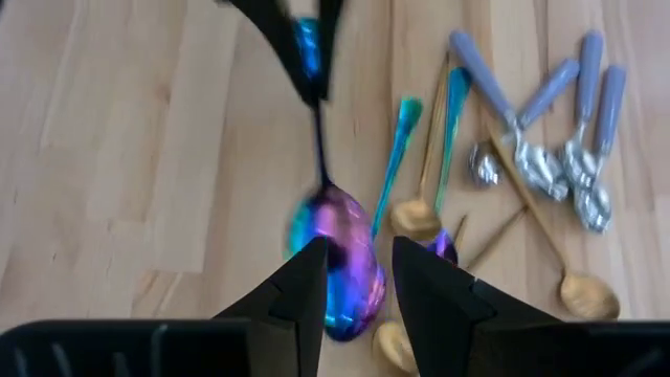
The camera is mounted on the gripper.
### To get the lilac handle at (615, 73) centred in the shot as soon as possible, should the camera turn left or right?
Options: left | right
right

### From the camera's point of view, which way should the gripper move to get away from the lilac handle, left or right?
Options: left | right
left

